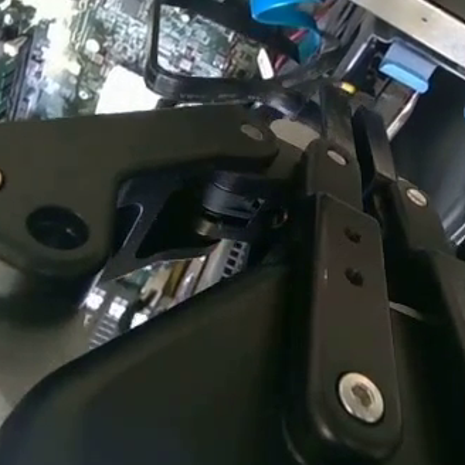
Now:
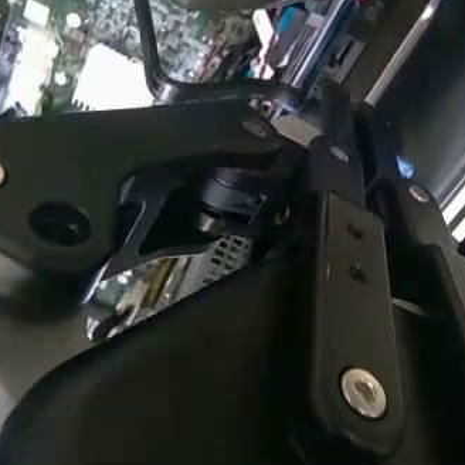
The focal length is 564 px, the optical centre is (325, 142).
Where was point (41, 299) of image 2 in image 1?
on the gripper
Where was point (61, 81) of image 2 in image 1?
[84, 96]
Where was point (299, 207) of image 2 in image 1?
on the gripper
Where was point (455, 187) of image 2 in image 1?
hidden
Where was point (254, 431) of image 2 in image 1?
on the gripper
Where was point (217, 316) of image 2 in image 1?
on the gripper
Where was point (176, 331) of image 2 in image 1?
on the gripper
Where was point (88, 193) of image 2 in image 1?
on the gripper
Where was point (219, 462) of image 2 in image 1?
on the gripper
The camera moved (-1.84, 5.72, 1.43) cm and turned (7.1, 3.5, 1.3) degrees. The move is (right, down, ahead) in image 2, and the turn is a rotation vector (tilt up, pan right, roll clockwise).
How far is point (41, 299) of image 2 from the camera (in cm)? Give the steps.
In image 1: it moves with the camera, so can't triangulate
Depth ≈ 6.7 cm
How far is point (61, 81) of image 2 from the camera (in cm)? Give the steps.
In image 1: (84, 96)
Lens distortion: small
Without the rotation = (84, 96) rotated by (-7.1, -3.5, -1.3) degrees = (42, 172)
Parallax in y = 172 - 81 = 91 px
Pixels from centre = 172 - 142 = 30 px
Depth = (focal length · move down - pixels from centre · move ahead) / parallax = (564 · 5.72 - 30 · 1.43) / 91 = (3226.08 - 42.9) / 91 = 3183.18 / 91 = 35.0 cm
